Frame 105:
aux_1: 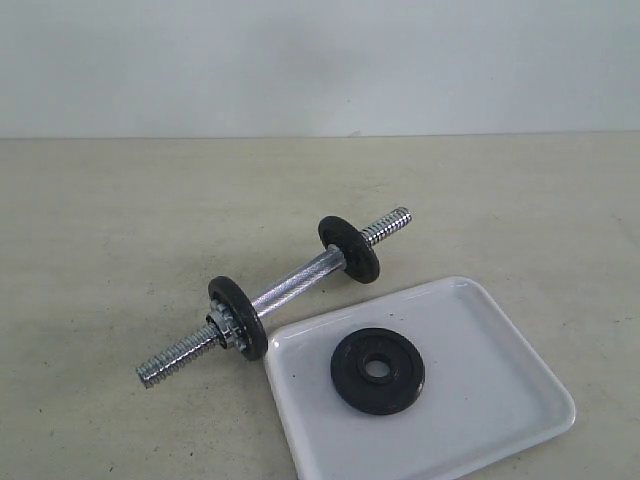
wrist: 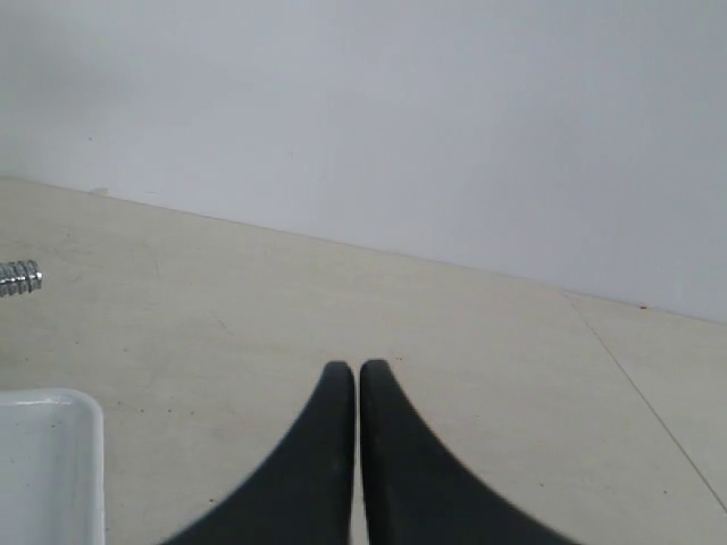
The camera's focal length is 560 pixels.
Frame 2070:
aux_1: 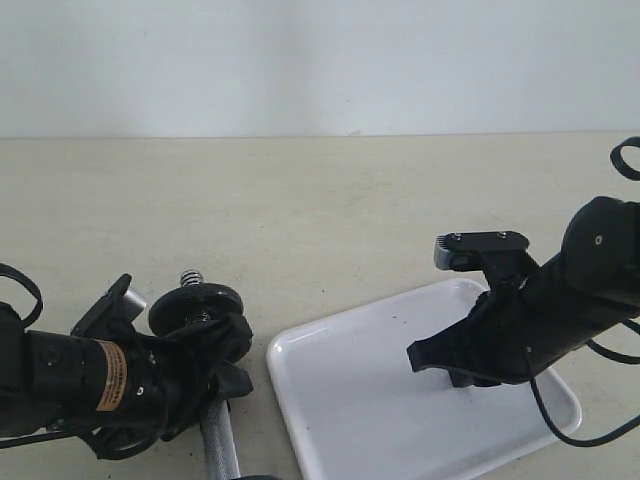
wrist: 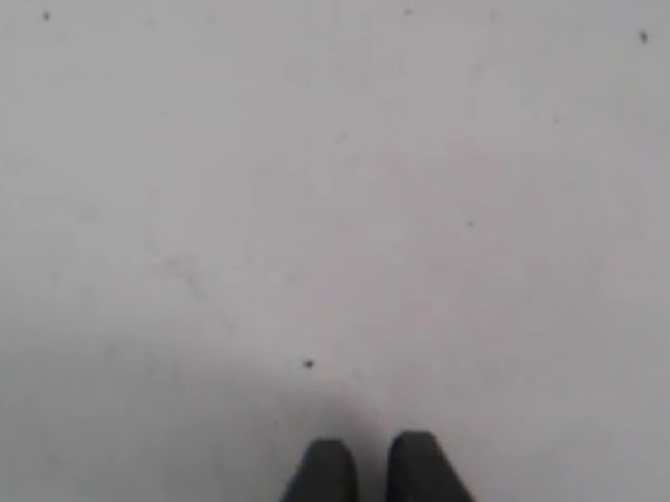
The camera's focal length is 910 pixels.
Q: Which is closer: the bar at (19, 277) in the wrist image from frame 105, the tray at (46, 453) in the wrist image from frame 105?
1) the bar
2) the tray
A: 2) the tray
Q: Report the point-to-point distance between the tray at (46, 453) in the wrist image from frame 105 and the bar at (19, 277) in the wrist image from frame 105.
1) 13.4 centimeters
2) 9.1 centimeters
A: 1) 13.4 centimeters
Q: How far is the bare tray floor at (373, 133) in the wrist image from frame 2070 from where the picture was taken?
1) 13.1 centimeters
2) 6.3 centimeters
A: 1) 13.1 centimeters
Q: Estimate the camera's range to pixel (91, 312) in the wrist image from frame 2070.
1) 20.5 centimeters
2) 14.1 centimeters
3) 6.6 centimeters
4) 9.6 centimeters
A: 2) 14.1 centimeters
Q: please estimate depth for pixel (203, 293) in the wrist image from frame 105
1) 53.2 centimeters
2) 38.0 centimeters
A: 1) 53.2 centimeters
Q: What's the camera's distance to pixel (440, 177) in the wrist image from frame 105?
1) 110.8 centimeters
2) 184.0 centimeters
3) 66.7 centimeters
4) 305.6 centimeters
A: 3) 66.7 centimeters
